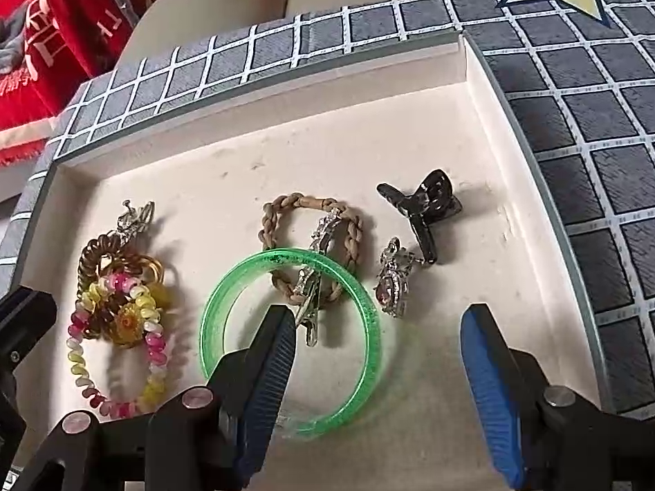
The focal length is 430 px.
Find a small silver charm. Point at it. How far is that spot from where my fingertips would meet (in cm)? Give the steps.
Where the fingertips would meet: pixel (379, 326), depth ≈ 12.9 cm
Small silver charm: pixel (396, 263), depth ≈ 17.2 cm
Ahead = object depth - fingertip depth = 17.2 - 12.9 = 4.3 cm
Right of the fingertips ≈ 0.7 cm
Down from the fingertips ≈ -1.5 cm
Total distance = √(ahead² + right² + down²) = √(4.3² + 0.7² + (-1.5)²) = 4.6 cm
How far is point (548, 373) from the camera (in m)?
0.143
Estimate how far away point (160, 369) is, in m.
0.166
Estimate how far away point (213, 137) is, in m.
0.246
